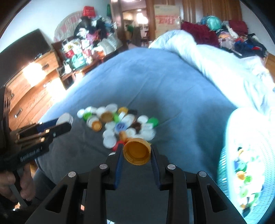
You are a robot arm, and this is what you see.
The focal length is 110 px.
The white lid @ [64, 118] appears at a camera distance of 16.8 cm.
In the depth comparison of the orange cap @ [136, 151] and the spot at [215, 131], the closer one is the orange cap @ [136, 151].
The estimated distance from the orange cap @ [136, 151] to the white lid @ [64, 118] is 15.0 cm.
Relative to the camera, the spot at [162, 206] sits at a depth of 15.6 cm.
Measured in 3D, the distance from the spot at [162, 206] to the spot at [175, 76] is 56.8 cm.
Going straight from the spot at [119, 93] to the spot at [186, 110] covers 27.0 cm.
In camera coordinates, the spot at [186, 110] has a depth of 33.3 cm.
